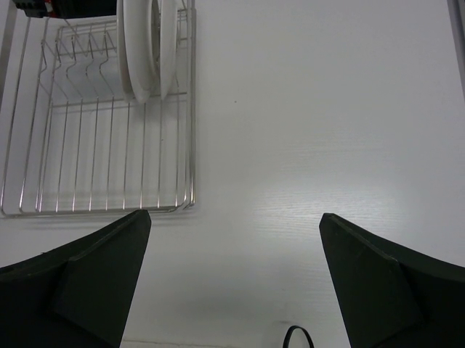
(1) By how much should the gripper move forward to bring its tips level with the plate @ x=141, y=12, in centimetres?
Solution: 30.0 cm
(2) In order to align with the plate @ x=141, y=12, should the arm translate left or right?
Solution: left
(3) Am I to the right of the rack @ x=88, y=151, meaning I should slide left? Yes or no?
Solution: yes
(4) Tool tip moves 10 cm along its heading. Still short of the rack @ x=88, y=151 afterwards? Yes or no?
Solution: yes
